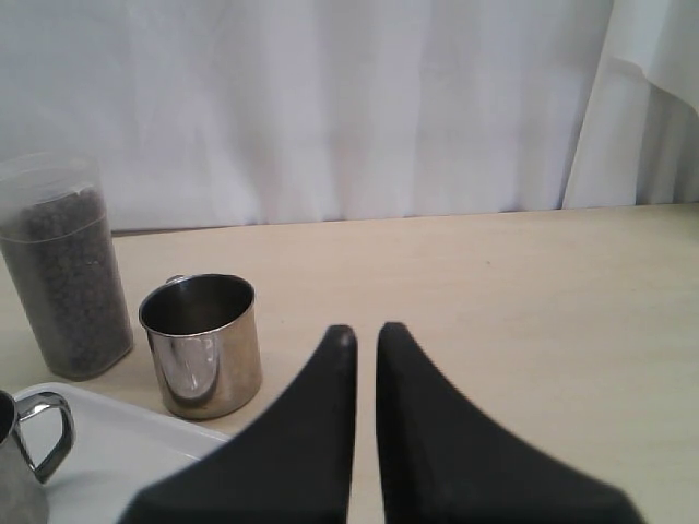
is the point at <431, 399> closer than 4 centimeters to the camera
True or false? false
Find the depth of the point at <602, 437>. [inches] It's roughly 15.1 inches from the lens.
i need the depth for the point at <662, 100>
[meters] It's roughly 0.683 meters from the lens.
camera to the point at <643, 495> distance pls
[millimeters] 340 millimeters, roughly.
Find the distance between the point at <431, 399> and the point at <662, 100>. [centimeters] Close to 73.8 centimeters.
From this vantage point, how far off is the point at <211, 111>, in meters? I'd say 0.653 meters.
